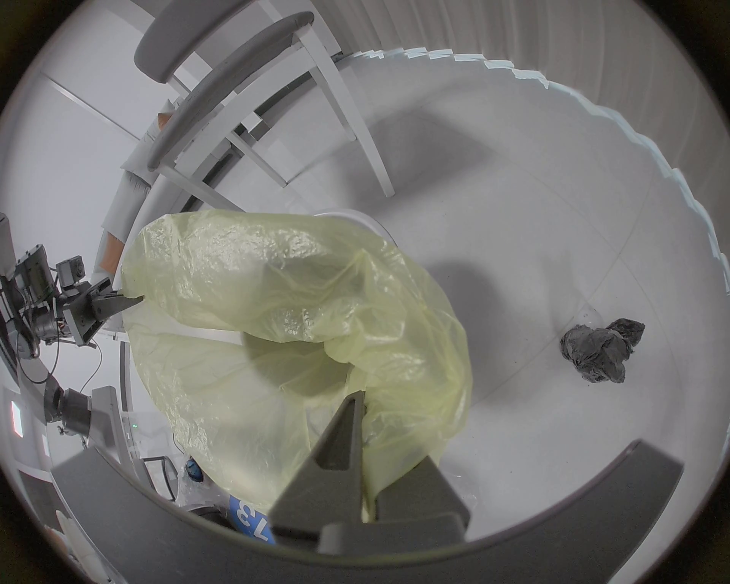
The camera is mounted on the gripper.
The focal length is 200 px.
depth reading for pixel 467,135: 455 millimetres
pixel 510,438 z-depth: 256 millimetres
pixel 311,194 distance from viewpoint: 631 millimetres
depth gap pixel 317,195 vs pixel 522,286: 295 millimetres
pixel 408,149 depth from viewpoint: 521 millimetres
pixel 463,293 observed depth: 365 millimetres
pixel 463,293 to pixel 522,286 straight line: 122 millimetres
dist pixel 510,438 to pixel 467,135: 767 millimetres
